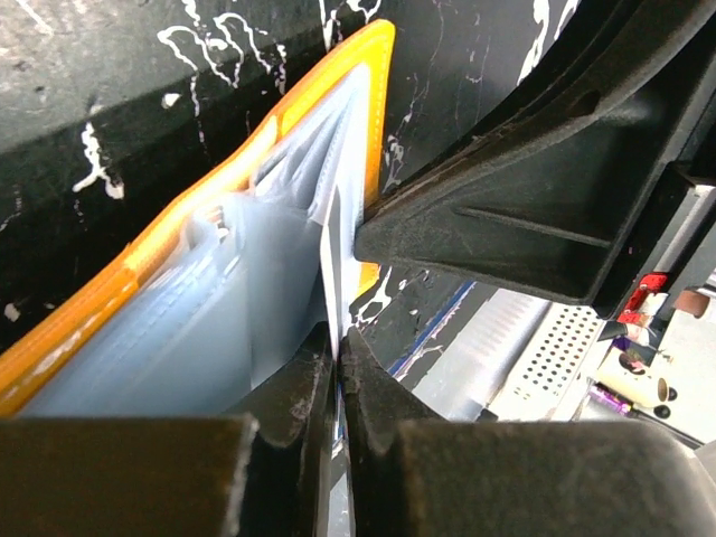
From the viewpoint of this photo, the spot at pixel (297, 33) is 114 millimeters away.
From the viewpoint of this photo, the spot at pixel (60, 201) is 86 millimeters away.
From the viewpoint of this photo, the spot at pixel (687, 170) is 133 millimeters away.
From the viewpoint of this photo, the spot at pixel (327, 253) is 130 millimeters away.
